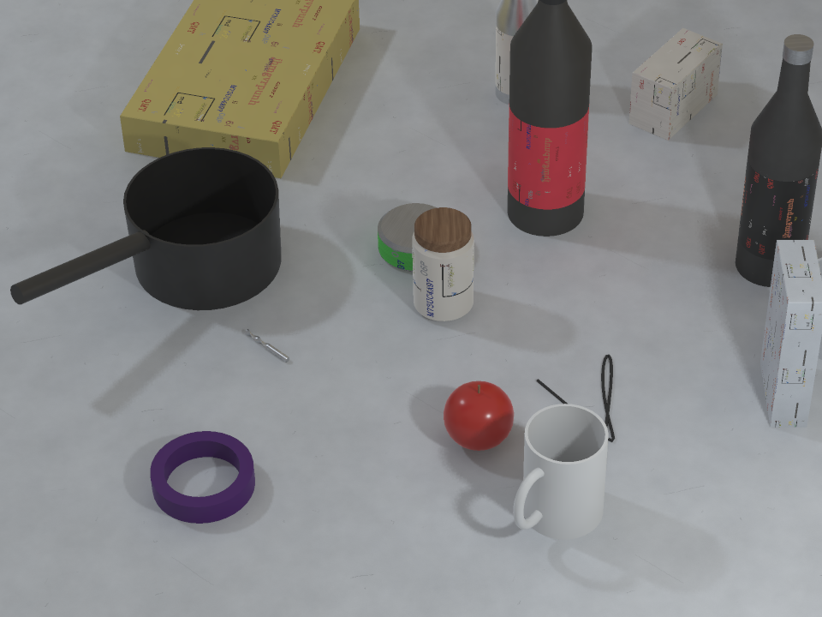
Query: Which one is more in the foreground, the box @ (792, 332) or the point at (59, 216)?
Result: That would be the box @ (792, 332).
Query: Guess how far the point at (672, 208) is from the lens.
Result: Its depth is about 2.39 metres.
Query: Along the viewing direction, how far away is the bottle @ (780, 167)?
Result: Maybe 2.17 metres.
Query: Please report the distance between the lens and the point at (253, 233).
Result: Estimated at 2.23 metres.
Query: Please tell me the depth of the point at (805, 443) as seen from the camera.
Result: I'd estimate 2.11 metres.
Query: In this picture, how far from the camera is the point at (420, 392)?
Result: The depth is 2.18 metres.
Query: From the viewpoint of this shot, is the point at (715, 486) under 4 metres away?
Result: yes
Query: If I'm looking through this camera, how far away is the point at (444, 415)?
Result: It's roughly 2.10 metres from the lens.
